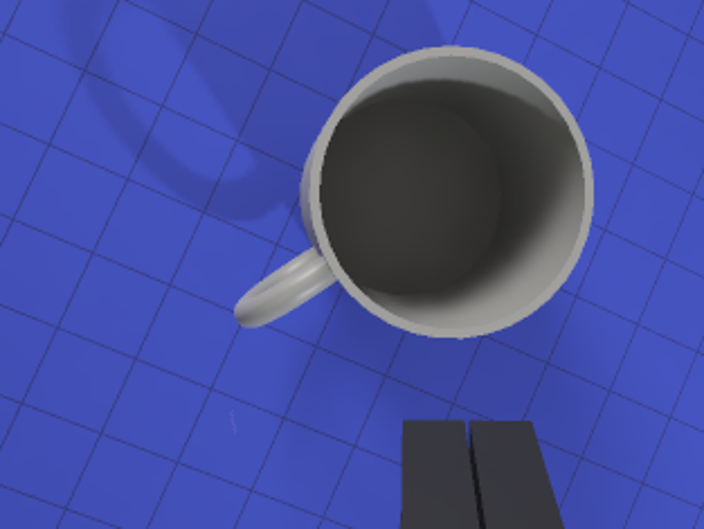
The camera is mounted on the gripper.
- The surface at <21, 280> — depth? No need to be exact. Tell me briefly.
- About 31 centimeters.
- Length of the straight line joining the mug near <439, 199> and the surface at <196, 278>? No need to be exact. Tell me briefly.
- Approximately 11 centimeters.
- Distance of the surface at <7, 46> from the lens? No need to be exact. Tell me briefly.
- It's about 31 centimeters away.
